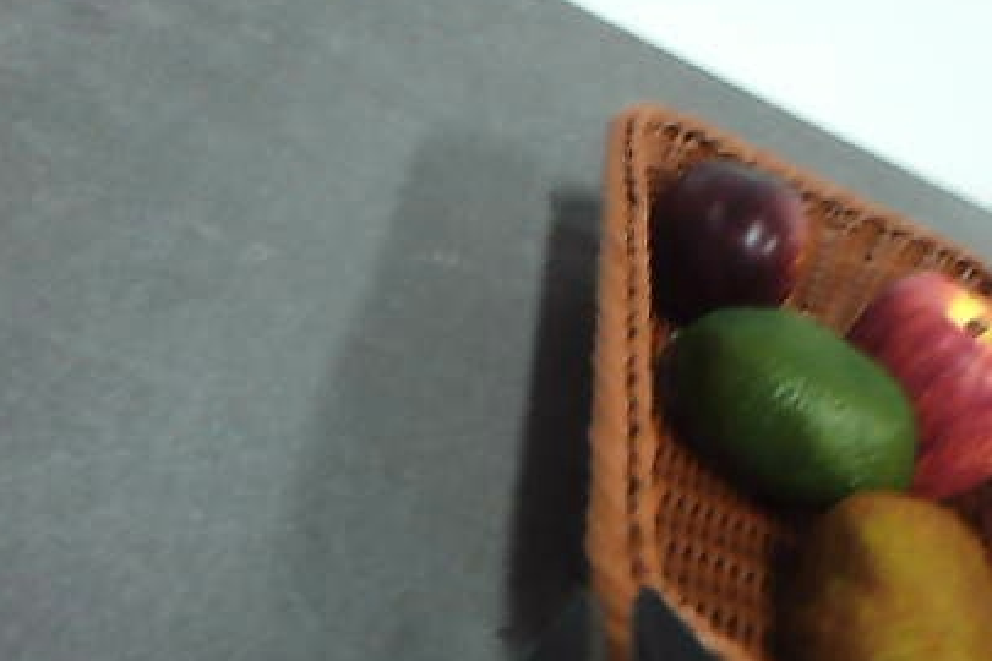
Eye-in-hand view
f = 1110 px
Does moving the dark purple fruit at (728, 238) a short way to the left in the image take it farther from the red-and-yellow apple?
yes
Looking from the camera, should the label 'the green fruit at (789, 407) is on the left of the red-and-yellow apple' be rejected?
no
To blur out the green fruit at (789, 407) for privacy, which half of the image can stay sharp, right or left?
left
With y measured upward from the image's bottom edge, is the y of the red-and-yellow apple less than the y of the dark purple fruit at (728, 238)?
yes
Cropping in from just one edge, from which edge, bottom or top, would the red-and-yellow apple survive longer than the dark purple fruit at (728, 238)?
top
